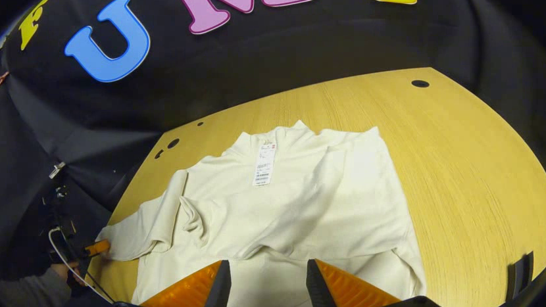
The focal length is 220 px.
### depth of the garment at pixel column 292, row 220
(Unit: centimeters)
About 27.4 centimeters

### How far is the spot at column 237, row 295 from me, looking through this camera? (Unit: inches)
About 8.7 inches

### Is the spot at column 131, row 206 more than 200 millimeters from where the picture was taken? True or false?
True

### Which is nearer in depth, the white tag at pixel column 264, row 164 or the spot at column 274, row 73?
The white tag at pixel column 264, row 164

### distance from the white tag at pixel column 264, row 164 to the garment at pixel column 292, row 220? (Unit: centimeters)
About 17.8 centimeters

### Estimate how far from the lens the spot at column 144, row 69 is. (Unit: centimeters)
About 54.5 centimeters

